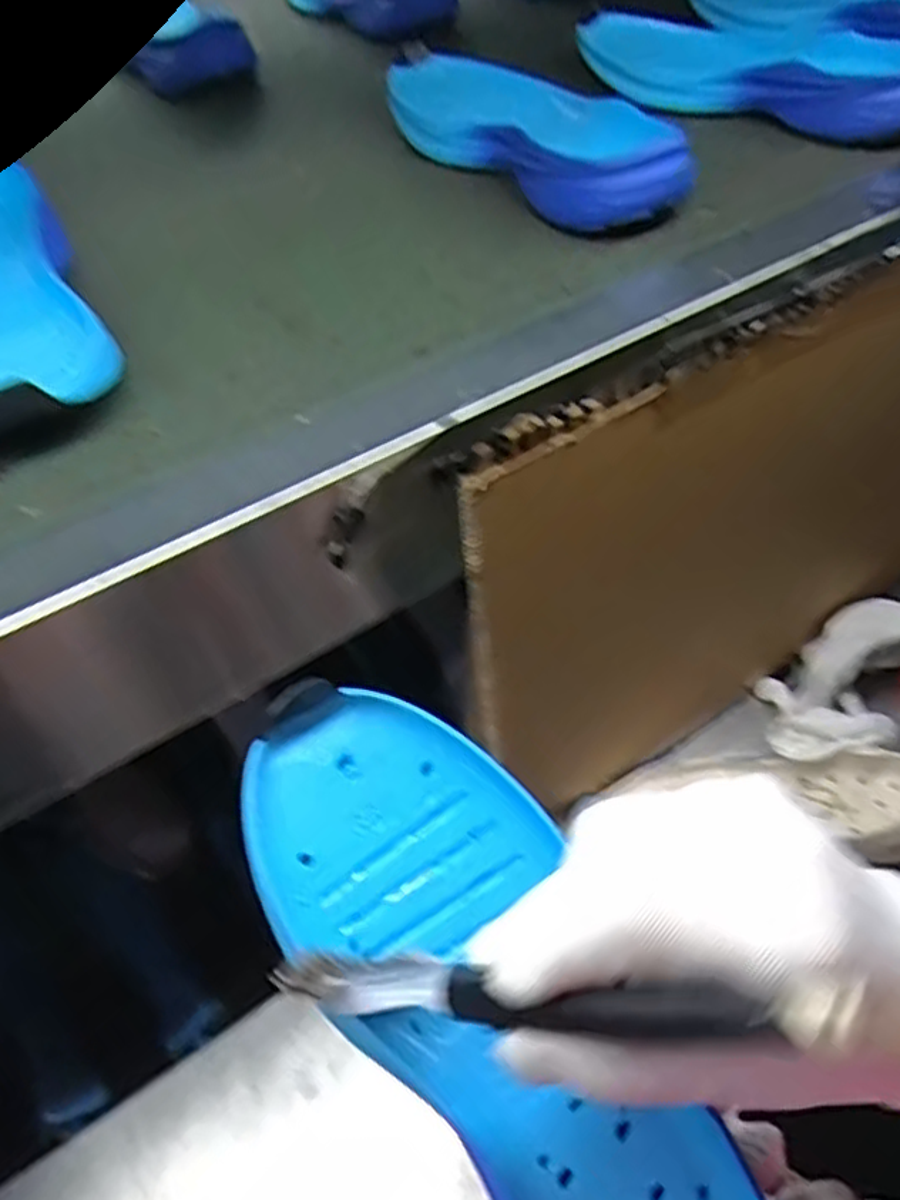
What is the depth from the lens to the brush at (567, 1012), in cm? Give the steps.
Opposite edges: (271, 978), (852, 1020)
Real size across the view ≈ 15.5 cm
Apparent size = sqrt((852 - 271)^2 + (1020 - 978)^2) = 583 px
Focal length ≈ 850 px
Distance = focal length * real size / apparent size = 850 * 15.5 / 583 = 22.6 cm
